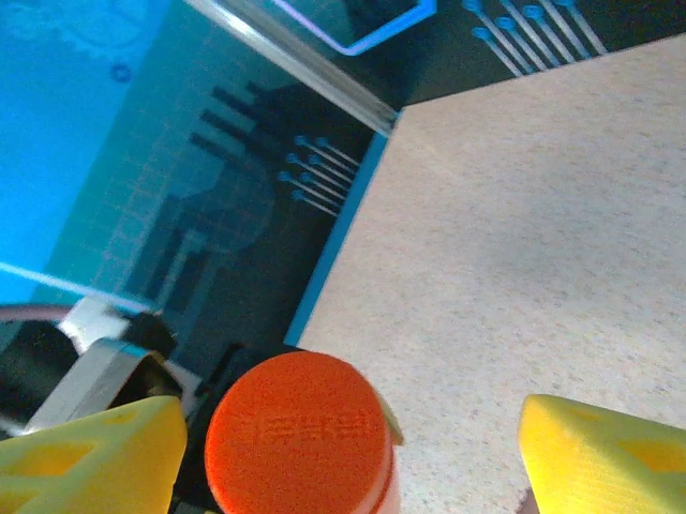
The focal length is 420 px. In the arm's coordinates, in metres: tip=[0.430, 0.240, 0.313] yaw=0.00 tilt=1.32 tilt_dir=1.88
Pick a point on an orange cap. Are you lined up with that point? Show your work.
Orange cap: pixel (298, 443)
Spot straight below the gripper: (350, 416)
Error right in the image ≈ -0.004 m
Error up in the image ≈ -0.007 m
Image right, in the arm's axes = (cos(yaw), sin(yaw)) = (cos(0.00), sin(0.00)) = (1.000, 0.000)
Image up, in the arm's axes = (-sin(yaw), cos(yaw)) = (0.000, 1.000)
Move = error right · image right + error up · image up = -0.004 · (1.000, 0.000) + (-0.007) · (0.000, 1.000) = (-0.004, -0.007) m
Target = tip + move = (0.430, 0.240) + (-0.004, -0.007) = (0.426, 0.233) m
Distance to move = √((-0.004)² + (-0.007)²) = 0.008 m
Lined up (within 0.02 m)? 0.008 < 0.02, so yes
